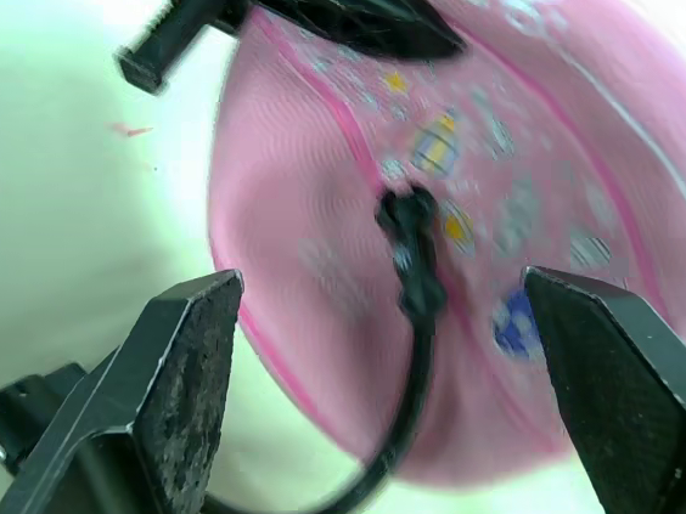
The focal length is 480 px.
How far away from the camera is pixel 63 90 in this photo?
27.8 cm

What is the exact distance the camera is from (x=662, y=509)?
0.205 feet

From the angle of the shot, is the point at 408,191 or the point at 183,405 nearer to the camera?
the point at 183,405

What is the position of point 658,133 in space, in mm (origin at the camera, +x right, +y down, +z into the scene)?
(72, -28, 109)

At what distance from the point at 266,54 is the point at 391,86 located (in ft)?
0.16

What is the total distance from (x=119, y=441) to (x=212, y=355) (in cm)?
2.7

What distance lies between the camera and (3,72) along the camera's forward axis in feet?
0.92

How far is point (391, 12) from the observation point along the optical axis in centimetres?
14.5

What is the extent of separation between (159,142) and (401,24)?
0.17 metres

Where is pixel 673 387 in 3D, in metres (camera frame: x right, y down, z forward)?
(0.041, 0.016, 0.060)

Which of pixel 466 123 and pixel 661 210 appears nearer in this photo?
pixel 661 210

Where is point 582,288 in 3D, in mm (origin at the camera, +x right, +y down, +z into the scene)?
(40, 5, 80)

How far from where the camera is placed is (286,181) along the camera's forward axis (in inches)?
6.48

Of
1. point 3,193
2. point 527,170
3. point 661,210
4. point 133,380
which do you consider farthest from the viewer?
point 3,193

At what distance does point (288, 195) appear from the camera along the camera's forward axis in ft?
0.54

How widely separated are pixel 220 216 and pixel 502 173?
0.09m

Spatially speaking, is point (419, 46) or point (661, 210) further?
point (419, 46)

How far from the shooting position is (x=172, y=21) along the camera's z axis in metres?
0.15

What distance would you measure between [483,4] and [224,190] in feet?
0.32

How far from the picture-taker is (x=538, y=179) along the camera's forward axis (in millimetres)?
135

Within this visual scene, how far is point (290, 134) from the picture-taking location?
16.6cm

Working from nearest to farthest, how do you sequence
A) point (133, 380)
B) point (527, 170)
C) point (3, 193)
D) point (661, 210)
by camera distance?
point (133, 380) < point (661, 210) < point (527, 170) < point (3, 193)

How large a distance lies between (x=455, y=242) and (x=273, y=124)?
0.07 meters
